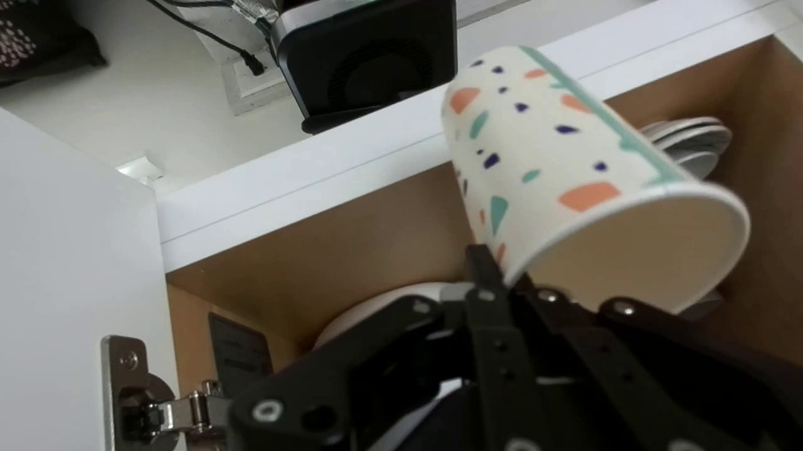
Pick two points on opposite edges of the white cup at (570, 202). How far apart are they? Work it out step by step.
Real size ≈ 13.0 cm
Opposite edges: (442, 110), (700, 296)
Size in pixels = √((700 − 442)² + (296 − 110)²) = 318 px
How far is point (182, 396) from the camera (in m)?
0.227
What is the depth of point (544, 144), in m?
0.153
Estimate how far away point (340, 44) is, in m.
0.411
